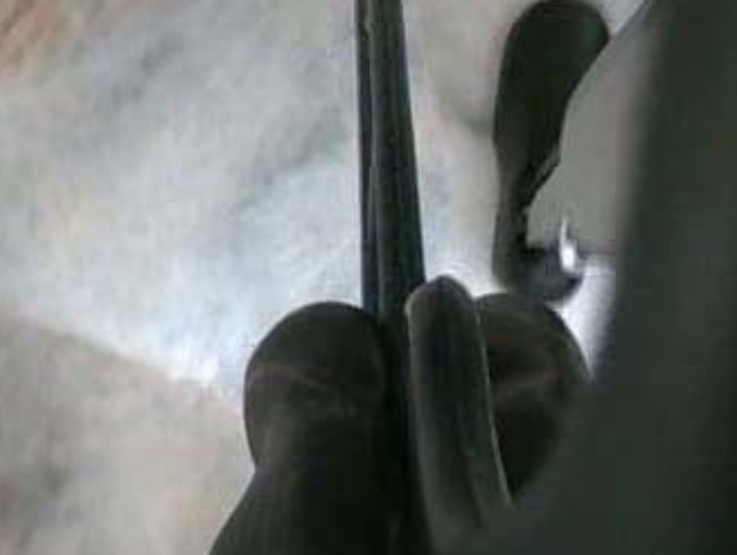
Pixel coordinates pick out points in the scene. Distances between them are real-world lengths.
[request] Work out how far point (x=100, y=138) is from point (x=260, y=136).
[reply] 10.6 cm
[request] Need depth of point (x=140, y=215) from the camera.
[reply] 59.7 cm
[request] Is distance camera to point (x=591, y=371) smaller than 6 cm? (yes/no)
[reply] no
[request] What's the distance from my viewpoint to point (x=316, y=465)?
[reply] 7.4 cm
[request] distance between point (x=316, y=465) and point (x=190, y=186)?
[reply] 53.4 cm
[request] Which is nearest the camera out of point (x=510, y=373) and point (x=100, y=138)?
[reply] point (x=510, y=373)
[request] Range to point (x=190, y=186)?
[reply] 59.1 cm
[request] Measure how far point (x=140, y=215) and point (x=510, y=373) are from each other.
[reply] 54.2 cm
